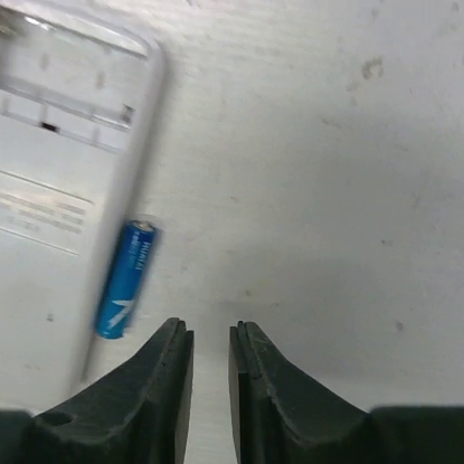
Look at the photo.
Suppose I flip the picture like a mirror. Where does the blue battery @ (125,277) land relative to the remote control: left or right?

Left

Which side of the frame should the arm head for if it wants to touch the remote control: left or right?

Left

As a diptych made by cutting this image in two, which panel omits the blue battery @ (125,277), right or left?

Right

